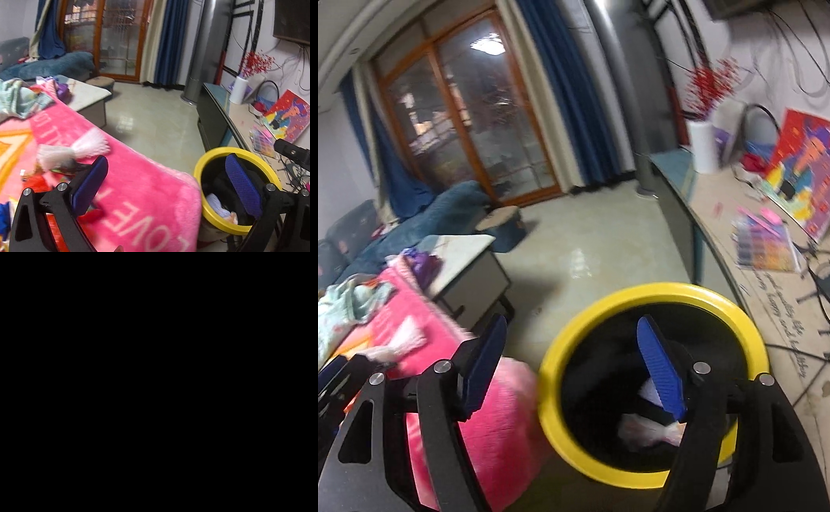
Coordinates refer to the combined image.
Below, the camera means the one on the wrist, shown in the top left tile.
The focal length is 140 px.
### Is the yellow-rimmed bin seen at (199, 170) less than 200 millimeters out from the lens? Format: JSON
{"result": false}

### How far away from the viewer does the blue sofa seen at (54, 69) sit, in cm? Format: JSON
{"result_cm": 123.5}

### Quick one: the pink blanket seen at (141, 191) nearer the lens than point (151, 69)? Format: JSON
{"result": true}

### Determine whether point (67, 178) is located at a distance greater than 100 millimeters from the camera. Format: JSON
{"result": true}

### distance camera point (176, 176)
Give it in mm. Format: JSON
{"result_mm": 251}

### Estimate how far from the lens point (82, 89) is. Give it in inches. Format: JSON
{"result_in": 32.8}

